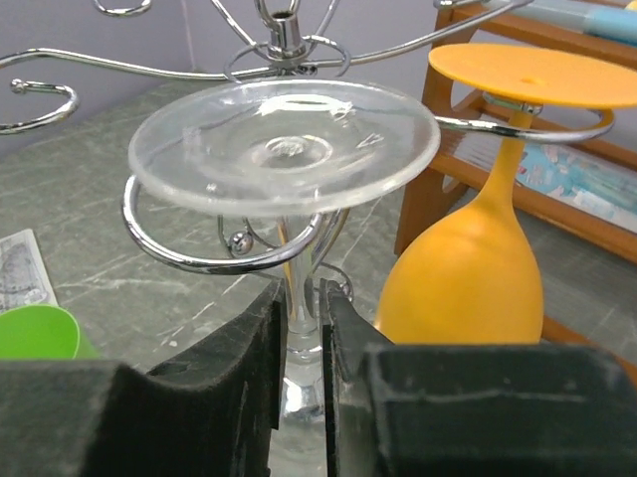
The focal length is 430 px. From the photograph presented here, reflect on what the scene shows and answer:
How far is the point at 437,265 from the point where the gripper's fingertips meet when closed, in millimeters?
65

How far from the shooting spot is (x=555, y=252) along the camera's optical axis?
532mm

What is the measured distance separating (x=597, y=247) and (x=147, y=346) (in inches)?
21.50

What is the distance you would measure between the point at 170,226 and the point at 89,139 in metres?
0.298

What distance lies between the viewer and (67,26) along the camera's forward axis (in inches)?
28.51

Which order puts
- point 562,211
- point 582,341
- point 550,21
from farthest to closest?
point 582,341 → point 562,211 → point 550,21

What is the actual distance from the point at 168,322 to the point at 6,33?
55.2 cm

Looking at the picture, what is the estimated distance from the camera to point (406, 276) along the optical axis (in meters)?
0.197

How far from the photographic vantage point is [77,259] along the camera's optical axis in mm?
547

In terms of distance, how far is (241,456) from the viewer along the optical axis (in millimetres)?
66

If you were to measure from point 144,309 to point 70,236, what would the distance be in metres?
0.183

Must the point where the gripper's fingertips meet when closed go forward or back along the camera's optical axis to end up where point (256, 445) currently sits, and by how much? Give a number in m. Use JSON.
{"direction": "back", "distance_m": 0.069}

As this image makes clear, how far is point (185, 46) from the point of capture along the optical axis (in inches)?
36.05

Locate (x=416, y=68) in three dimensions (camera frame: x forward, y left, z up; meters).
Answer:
(0.601, -0.137, 0.239)

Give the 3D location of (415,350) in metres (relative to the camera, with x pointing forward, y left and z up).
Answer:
(0.035, -0.008, -0.009)

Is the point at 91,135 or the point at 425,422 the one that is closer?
the point at 425,422

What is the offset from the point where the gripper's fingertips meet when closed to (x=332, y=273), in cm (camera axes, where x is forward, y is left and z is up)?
(37.1, -2.2, -2.4)

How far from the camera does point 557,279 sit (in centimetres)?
50.2

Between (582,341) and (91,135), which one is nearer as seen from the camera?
(582,341)

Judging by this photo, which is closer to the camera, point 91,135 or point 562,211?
point 562,211

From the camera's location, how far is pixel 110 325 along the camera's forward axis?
0.478 meters

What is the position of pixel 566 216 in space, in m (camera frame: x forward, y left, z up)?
(0.360, -0.209, 0.019)

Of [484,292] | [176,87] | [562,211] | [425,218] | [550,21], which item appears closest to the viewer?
[484,292]

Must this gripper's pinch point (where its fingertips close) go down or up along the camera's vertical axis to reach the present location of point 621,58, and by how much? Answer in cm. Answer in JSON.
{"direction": "up", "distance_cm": 13.1}

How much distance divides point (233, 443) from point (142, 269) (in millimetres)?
515

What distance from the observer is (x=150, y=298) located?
19.75 inches

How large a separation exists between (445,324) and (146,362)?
0.362m
